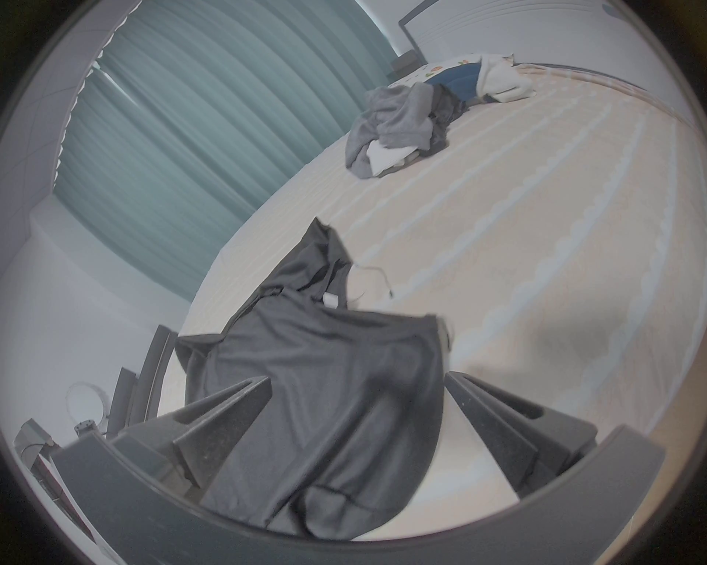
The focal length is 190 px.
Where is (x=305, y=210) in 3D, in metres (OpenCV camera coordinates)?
(-0.129, -0.196, 0.489)

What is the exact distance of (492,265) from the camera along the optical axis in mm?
137

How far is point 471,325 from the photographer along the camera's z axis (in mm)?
127

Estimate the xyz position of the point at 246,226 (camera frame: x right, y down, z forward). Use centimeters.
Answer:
(-66.7, -34.9, 107.3)

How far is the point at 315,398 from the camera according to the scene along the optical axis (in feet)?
0.546

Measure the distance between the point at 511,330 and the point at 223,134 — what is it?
181.4 cm

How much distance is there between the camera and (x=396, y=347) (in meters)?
0.142

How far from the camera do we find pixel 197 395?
12.17 inches

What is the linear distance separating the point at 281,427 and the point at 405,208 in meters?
0.305

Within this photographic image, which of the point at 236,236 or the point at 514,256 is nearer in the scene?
the point at 514,256

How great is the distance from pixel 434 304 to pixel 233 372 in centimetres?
32.4

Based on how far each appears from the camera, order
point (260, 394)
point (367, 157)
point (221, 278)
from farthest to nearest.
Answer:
1. point (221, 278)
2. point (367, 157)
3. point (260, 394)

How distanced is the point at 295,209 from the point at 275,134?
1.117 metres

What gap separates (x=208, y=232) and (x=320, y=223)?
5.985 feet

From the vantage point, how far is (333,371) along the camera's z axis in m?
0.171

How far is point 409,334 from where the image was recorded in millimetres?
140

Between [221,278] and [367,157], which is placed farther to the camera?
[221,278]

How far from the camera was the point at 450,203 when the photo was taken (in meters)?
0.201

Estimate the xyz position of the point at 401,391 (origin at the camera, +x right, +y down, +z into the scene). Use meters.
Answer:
(0.035, 0.078, 0.124)

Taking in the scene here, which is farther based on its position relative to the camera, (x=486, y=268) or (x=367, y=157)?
(x=367, y=157)

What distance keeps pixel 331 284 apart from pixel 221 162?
166.0 cm

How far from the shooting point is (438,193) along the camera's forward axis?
22.2cm

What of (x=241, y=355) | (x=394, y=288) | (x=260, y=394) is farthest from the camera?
(x=241, y=355)
